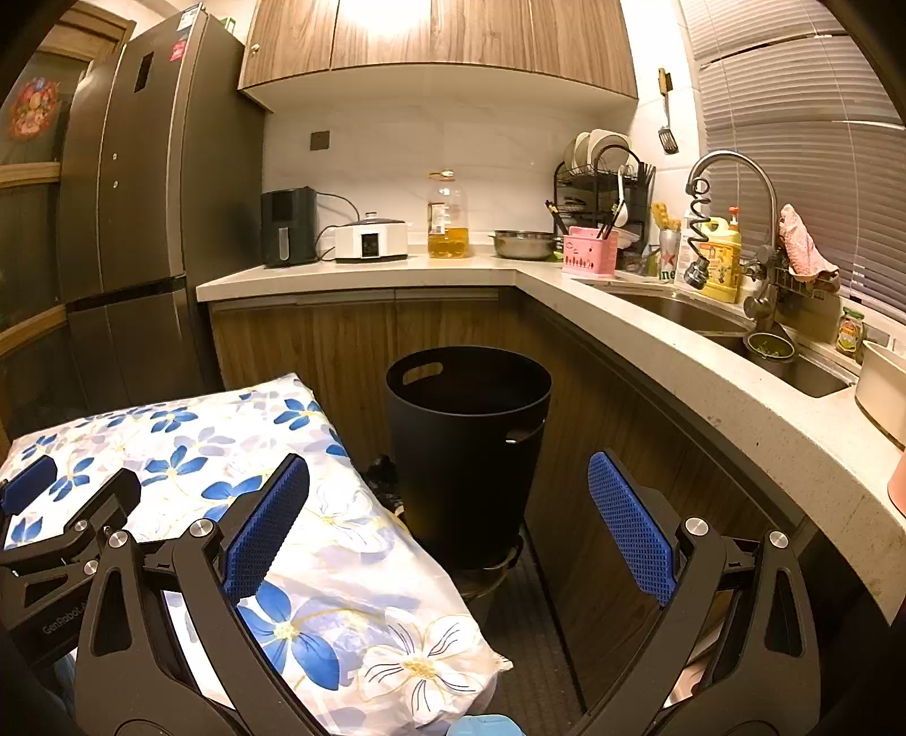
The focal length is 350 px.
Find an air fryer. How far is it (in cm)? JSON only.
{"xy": [287, 226], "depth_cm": 110.3}
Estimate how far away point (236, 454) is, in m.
0.378
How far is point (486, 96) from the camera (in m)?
1.152
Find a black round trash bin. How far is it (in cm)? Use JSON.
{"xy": [469, 453], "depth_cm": 37.3}
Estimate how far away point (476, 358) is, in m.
0.560
